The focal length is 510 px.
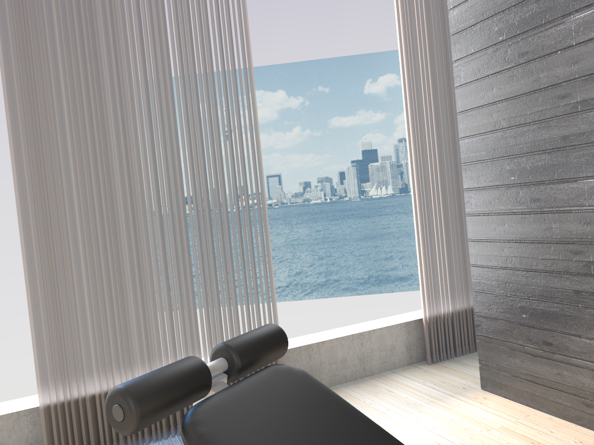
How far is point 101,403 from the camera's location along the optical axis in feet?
7.44

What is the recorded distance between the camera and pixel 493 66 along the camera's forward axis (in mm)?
2317

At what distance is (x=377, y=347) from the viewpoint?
9.74 ft

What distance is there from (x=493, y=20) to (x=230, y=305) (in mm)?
1791

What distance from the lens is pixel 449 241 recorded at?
3.11 m

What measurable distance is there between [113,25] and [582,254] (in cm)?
222

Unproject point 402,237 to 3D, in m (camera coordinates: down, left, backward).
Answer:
(0.94, -6.48, -31.48)

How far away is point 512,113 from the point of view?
7.38 feet

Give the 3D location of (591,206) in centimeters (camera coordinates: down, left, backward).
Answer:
(-6, -113, -197)

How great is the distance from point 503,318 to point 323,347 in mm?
945

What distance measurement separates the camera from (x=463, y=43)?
2460 mm

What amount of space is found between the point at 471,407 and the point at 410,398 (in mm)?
301

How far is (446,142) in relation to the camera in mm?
3136

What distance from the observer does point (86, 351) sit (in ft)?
7.35

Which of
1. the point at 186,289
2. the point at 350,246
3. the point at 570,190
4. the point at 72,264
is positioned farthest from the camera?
the point at 350,246

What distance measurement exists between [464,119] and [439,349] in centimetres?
139

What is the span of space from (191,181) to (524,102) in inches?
59.7

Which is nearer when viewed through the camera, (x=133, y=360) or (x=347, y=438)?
(x=347, y=438)

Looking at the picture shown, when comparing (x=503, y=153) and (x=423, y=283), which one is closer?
(x=503, y=153)

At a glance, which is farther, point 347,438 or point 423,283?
point 423,283

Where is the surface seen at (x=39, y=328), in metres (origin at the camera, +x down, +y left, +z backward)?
(0.45, 1.09, -2.17)

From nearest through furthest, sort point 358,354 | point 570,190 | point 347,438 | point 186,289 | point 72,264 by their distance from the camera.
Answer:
point 347,438 < point 570,190 < point 72,264 < point 186,289 < point 358,354

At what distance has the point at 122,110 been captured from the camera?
2324 millimetres
